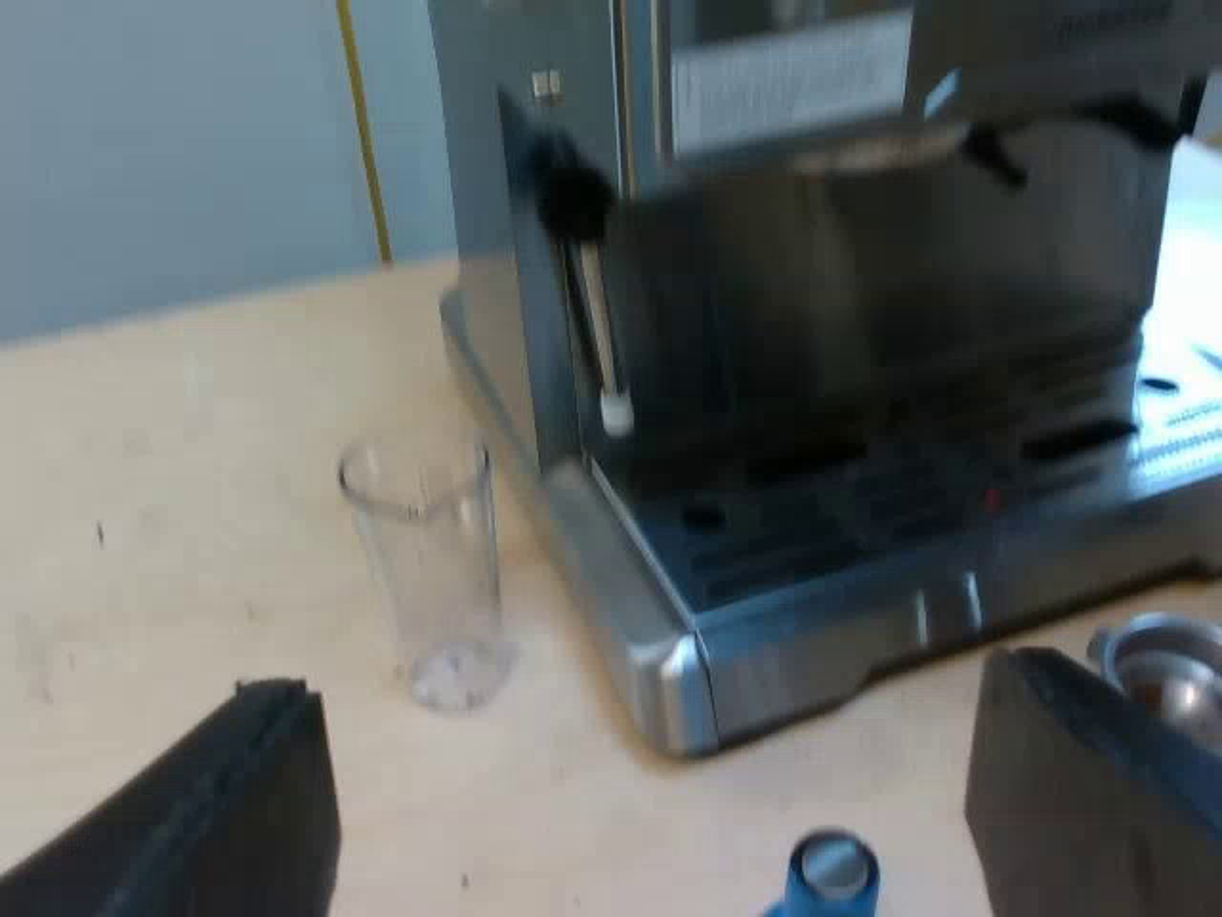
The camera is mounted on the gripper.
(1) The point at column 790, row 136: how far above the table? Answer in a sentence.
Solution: Its height is 9.0 inches.
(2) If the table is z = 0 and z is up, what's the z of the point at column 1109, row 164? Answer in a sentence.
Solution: It's 5.3 inches up.
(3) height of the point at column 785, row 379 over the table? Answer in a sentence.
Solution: Its height is 2.7 inches.
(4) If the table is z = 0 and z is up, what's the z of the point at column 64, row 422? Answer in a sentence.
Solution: It's 0.0 inches up.
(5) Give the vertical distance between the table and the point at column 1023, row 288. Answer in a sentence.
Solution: It's 3.2 inches up.
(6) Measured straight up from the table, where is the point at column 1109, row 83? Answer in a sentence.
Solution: Its height is 8.9 inches.
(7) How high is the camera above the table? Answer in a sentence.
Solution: It's 14.0 inches up.
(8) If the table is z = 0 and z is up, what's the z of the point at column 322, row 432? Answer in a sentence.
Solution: It's 0.0 inches up.
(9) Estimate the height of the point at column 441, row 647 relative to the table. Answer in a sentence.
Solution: It's 1.5 inches up.
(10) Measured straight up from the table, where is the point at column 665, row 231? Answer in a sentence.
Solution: Its height is 5.9 inches.
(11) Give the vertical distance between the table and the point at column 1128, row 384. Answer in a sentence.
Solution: It's 2.2 inches up.
